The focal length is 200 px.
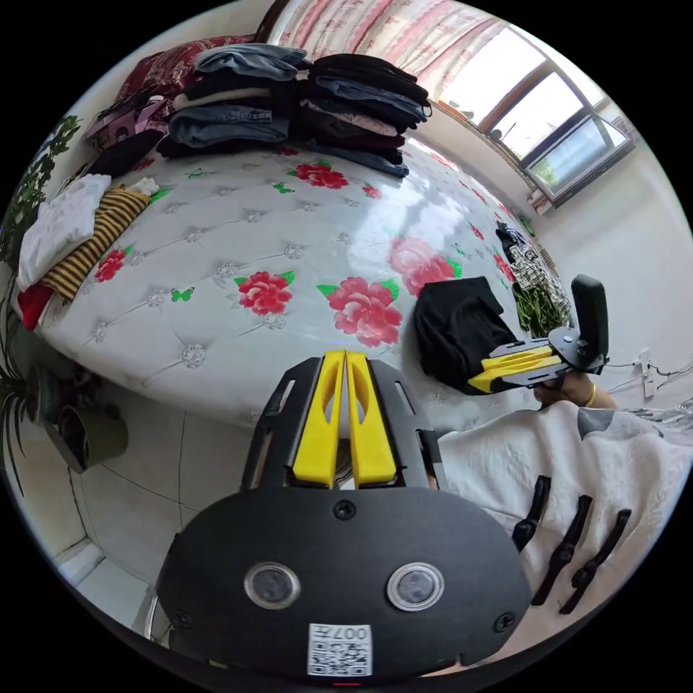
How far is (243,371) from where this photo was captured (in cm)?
23.8

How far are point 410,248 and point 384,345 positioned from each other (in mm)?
269

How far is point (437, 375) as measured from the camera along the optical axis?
0.339 meters

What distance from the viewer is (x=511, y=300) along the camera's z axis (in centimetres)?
58.0

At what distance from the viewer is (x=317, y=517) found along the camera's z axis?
0.044m

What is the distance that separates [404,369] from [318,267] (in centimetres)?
22.3

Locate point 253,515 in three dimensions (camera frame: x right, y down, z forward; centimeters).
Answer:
(-2.7, 4.6, 4.2)

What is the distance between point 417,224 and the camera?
1.591 ft

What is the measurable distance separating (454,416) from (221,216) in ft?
1.905

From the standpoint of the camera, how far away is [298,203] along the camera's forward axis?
36.1 cm

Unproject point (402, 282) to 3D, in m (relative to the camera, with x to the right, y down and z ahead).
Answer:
(0.106, -0.138, 0.383)

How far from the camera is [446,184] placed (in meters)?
0.744

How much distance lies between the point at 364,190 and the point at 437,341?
0.457 metres

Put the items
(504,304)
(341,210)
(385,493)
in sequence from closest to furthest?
(385,493), (341,210), (504,304)

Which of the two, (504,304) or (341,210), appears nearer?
(341,210)

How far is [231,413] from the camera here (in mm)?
225

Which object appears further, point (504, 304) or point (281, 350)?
point (504, 304)

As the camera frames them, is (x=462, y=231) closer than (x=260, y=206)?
No

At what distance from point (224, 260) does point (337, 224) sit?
237 millimetres

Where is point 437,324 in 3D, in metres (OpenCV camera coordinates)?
(0.167, -0.052, 0.360)

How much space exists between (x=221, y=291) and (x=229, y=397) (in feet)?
0.503

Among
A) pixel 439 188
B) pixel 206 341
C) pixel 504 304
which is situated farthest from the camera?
pixel 439 188

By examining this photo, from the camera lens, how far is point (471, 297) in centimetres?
42.7
